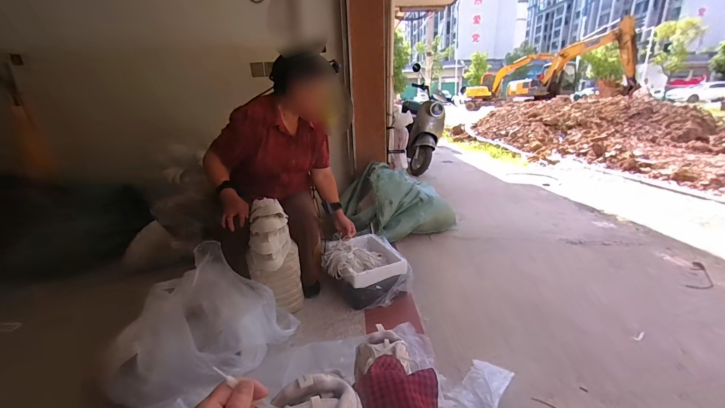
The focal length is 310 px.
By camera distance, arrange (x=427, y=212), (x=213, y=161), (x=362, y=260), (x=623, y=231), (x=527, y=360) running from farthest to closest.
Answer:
(x=623, y=231)
(x=427, y=212)
(x=362, y=260)
(x=213, y=161)
(x=527, y=360)

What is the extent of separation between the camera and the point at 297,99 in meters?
1.271

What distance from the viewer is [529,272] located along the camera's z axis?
64.03 inches

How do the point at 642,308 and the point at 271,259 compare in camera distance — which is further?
the point at 642,308

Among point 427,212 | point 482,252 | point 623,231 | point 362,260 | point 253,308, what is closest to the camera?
point 253,308

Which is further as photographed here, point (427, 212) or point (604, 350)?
point (427, 212)

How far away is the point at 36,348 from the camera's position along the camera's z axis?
47.71 inches

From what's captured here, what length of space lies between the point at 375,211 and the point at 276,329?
911 millimetres

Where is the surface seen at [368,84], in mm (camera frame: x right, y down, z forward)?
(38, -731, 1909)

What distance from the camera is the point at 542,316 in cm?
126.6

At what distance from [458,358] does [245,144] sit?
3.509 ft

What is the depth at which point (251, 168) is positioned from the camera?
1.204 m

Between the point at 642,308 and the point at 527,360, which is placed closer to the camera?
the point at 527,360

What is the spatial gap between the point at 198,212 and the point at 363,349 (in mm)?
1290

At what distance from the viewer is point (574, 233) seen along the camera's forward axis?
2.116 meters

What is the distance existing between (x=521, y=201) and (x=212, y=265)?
237.9 cm

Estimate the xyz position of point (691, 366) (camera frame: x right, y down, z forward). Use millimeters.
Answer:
(1138, 564, 1081)

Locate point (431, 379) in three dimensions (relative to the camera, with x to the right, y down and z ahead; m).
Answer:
(0.098, 0.249, 0.443)

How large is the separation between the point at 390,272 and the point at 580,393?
715mm

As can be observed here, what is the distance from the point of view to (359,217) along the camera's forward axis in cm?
175.1

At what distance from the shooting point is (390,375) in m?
0.437

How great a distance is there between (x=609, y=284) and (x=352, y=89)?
1.755 meters

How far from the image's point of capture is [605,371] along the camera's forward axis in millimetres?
1049
